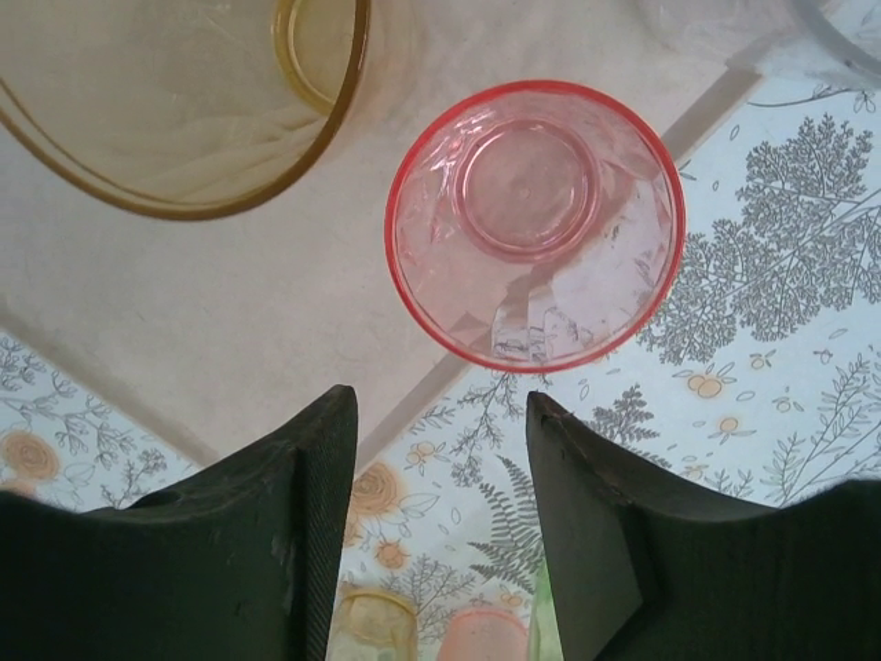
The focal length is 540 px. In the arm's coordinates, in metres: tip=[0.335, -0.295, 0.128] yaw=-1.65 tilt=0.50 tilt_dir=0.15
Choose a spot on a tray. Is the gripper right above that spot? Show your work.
Tray: at (165, 331)
Going straight down, the gripper lands at: (473, 283)
Error right in the picture ≈ -0.164 m
Error up in the picture ≈ -0.032 m
Picture right, in the arm's axes = (cos(yaw), sin(yaw)) = (cos(-1.65), sin(-1.65)) = (-0.079, -0.997)
Picture up, in the arm's axes = (-sin(yaw), cos(yaw)) = (0.997, -0.079)
Move = error right × picture right + error up × picture up = -0.164 × (-0.079, -0.997) + (-0.032) × (0.997, -0.079) = (-0.019, 0.166) m
Goal = tip + move = (0.335, -0.295) + (-0.019, 0.166) = (0.316, -0.129) m
Distance to move = √((-0.019)² + 0.166²) = 0.167 m
Lined up (within 0.02 m)? 0.167 ≥ 0.02, so no
